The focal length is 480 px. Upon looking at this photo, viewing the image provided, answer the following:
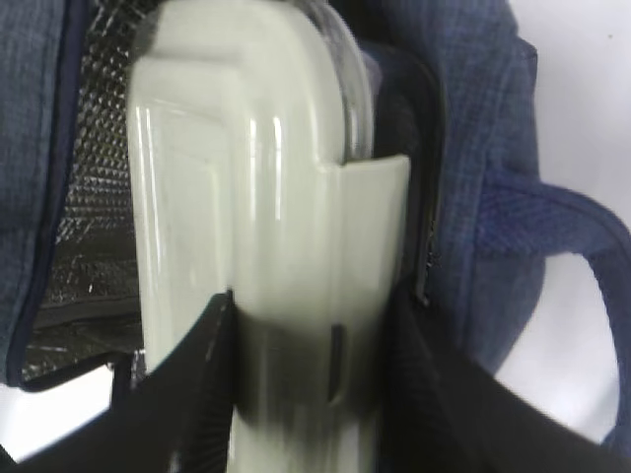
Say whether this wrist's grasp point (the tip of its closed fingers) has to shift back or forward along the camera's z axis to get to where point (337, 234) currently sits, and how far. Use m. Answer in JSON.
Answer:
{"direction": "back", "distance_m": 0.029}

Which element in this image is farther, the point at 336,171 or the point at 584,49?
the point at 584,49

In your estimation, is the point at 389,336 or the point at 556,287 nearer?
the point at 389,336

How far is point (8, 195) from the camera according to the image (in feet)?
0.447

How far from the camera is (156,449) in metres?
0.060

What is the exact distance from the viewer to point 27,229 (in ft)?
0.467

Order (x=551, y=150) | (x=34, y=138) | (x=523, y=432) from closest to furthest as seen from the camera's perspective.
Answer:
(x=523, y=432) < (x=34, y=138) < (x=551, y=150)

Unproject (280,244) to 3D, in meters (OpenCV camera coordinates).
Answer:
(-0.007, 0.005, 0.094)

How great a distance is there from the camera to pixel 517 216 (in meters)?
0.126

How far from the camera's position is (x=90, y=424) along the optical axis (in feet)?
0.222

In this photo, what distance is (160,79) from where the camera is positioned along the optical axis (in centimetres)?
12.2

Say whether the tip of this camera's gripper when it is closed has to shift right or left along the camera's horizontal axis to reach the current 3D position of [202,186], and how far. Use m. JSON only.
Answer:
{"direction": "left", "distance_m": 0.026}

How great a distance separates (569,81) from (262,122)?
0.644 feet

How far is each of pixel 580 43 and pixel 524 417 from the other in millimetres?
220

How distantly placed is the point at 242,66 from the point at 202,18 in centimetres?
2.2

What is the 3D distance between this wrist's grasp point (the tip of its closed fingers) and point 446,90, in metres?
0.067

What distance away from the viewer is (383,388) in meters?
0.111

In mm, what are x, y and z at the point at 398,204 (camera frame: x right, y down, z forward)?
(17, -3, 99)

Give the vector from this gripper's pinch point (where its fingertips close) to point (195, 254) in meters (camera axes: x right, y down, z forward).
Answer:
(-0.030, -0.016, 0.004)

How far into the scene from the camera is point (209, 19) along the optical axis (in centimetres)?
10.7

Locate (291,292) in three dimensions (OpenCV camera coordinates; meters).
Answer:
(-0.005, 0.014, 0.095)

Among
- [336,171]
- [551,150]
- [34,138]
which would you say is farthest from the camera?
[551,150]

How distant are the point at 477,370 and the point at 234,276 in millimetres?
53

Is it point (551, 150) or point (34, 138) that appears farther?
point (551, 150)

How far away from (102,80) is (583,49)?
0.215 metres

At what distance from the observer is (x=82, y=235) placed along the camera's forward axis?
21.6 cm

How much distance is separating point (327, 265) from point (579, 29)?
21.3cm
